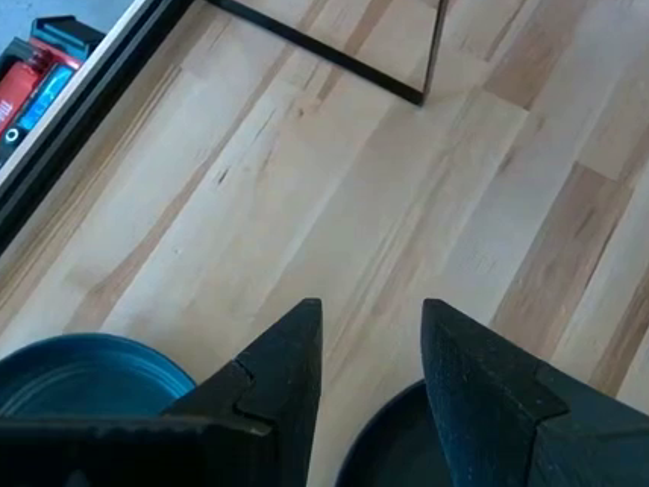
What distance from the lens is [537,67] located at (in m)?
0.364

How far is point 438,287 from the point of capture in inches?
13.04

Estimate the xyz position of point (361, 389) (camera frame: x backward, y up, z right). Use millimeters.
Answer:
(-320, -94, 24)

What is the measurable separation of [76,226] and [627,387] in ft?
1.284

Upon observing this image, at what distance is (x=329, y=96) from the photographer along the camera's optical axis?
1.216 ft

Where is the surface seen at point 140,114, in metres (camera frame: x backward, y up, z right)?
(-0.379, 0.100, -0.142)

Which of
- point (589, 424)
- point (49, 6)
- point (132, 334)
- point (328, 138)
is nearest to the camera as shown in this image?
point (589, 424)

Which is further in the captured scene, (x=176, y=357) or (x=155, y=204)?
(x=155, y=204)

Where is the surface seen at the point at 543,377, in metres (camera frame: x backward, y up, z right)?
(-0.069, -0.019, 0.031)

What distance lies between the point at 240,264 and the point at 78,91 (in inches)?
7.19

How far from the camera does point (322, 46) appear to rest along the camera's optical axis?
0.381 m

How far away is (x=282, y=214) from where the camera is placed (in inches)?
13.84

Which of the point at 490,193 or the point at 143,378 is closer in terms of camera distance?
the point at 143,378

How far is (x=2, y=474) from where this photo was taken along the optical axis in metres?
0.036

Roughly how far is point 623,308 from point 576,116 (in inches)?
5.54

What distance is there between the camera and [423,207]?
345mm

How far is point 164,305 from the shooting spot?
34.2cm

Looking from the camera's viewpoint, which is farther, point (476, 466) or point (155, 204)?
point (155, 204)

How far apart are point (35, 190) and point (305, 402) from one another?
0.361m

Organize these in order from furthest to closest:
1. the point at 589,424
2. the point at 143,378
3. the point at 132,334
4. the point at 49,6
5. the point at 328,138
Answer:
the point at 49,6, the point at 328,138, the point at 132,334, the point at 143,378, the point at 589,424

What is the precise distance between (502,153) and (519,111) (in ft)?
0.121

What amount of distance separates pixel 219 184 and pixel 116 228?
3.20 inches

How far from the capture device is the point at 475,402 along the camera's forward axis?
7.5cm
